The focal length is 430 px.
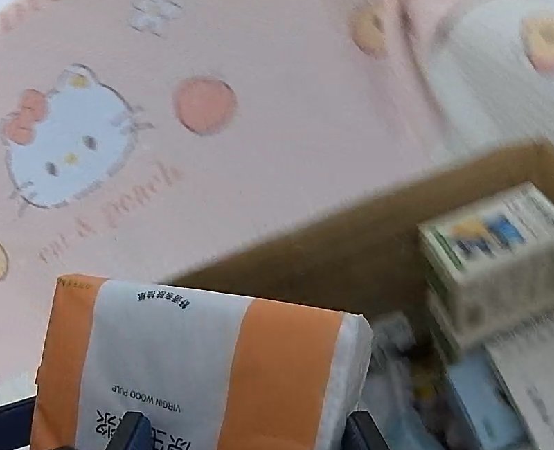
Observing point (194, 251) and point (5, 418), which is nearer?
point (5, 418)

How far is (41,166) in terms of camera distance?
0.487m

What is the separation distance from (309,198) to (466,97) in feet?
0.754

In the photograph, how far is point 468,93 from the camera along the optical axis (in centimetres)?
32.9

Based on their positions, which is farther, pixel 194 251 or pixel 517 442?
pixel 194 251

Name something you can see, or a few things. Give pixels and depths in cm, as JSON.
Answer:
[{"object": "pink bedsheet", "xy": [101, 70], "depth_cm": 44.4}, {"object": "orange-white tissue pack", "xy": [199, 430], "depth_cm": 11.0}]

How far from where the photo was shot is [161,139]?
1.558 ft

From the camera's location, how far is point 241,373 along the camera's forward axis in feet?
0.365

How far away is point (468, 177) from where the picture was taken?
248 mm

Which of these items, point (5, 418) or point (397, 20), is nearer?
point (5, 418)

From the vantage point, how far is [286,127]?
1.563ft

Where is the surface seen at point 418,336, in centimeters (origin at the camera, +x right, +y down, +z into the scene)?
(10.5, 7.8, 29.3)

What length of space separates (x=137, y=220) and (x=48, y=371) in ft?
1.269

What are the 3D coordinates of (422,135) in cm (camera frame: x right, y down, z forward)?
(14.9, -9.6, 41.9)

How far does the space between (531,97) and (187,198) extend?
38.1 cm

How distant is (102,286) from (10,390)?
0.536 metres

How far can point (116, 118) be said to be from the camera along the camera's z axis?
465 mm

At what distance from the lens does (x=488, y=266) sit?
21.5 centimetres
